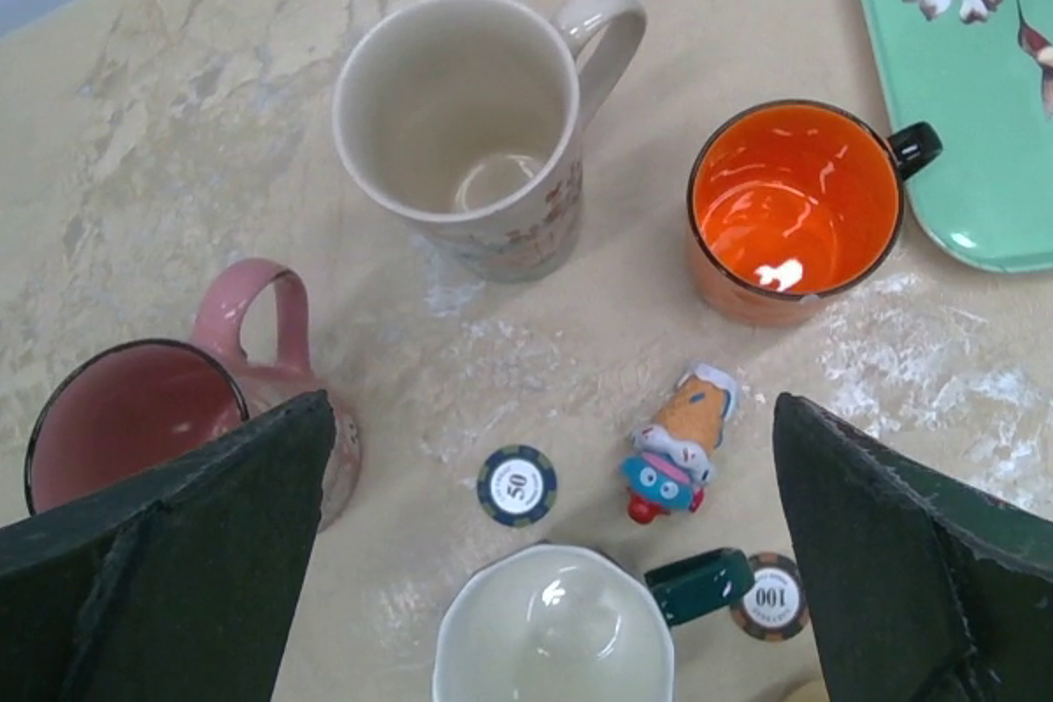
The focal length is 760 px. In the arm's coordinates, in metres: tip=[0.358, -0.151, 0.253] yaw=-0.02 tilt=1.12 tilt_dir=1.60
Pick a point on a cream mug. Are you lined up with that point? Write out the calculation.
Cream mug: pixel (551, 636)
Where the gripper would land if lowered straight down: (617, 463)
Offset right in the image ≈ -0.021 m
Offset up in the image ≈ -0.067 m
Image right, in the arm's axes = (cos(yaw), sin(yaw)) = (cos(-0.02), sin(-0.02)) = (1.000, -0.020)
Image up, in the arm's axes = (-sin(yaw), cos(yaw)) = (0.020, 1.000)
Move = offset right × image right + offset up × image up = -0.021 × (1.000, -0.020) + (-0.067) × (0.020, 1.000) = (-0.022, -0.067) m
Goal = tip + move = (0.358, -0.151) + (-0.022, -0.067) = (0.336, -0.218) m
Distance to move = √((-0.022)² + (-0.067)²) = 0.071 m
Lined up (within 0.02 m)? 0.071 ≥ 0.02, so no
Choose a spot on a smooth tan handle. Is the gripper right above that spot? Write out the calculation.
Smooth tan handle: pixel (604, 9)
Where the gripper would land if lowered straight down: (617, 463)
Offset right in the image ≈ 0.003 m
Offset up in the image ≈ 0.169 m
Image right, in the arm's axes = (cos(yaw), sin(yaw)) = (cos(-0.02), sin(-0.02)) = (1.000, -0.020)
Image up, in the arm's axes = (-sin(yaw), cos(yaw)) = (0.020, 1.000)
Move = offset right × image right + offset up × image up = 0.003 × (1.000, -0.020) + 0.169 × (0.020, 1.000) = (0.006, 0.169) m
Goal = tip + move = (0.358, -0.151) + (0.006, 0.169) = (0.364, 0.018) m
Distance to move = √(0.006² + 0.169²) = 0.169 m
Lined up (within 0.02 m)? 0.169 ≥ 0.02, so no
